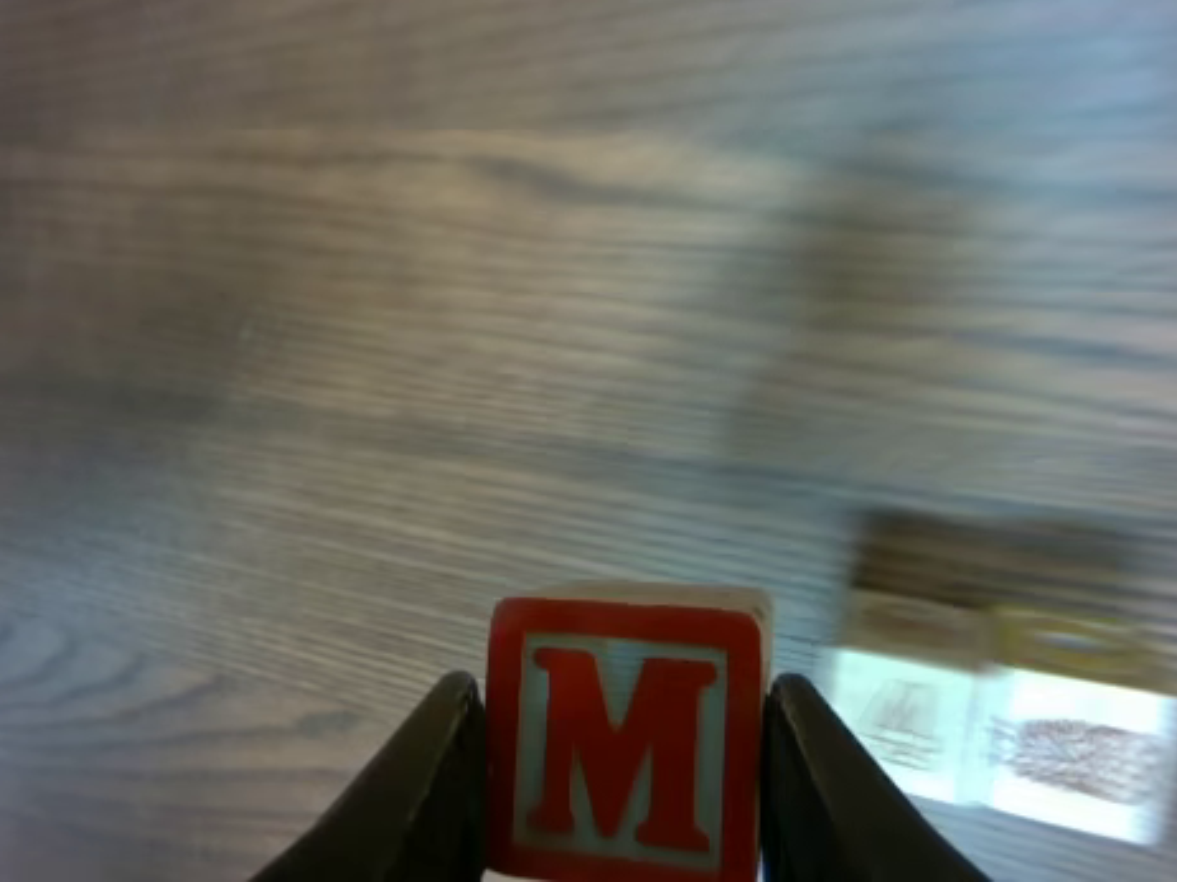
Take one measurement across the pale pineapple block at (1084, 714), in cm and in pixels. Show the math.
Real size ≈ 4.1 cm
Endpoints: (1070, 826), (1096, 620)
Apparent size = √((1096 − 1070)² + (826 − 620)²) = 208 px
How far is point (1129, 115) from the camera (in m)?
0.154
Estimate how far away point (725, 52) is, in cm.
17.4
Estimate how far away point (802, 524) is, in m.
0.189
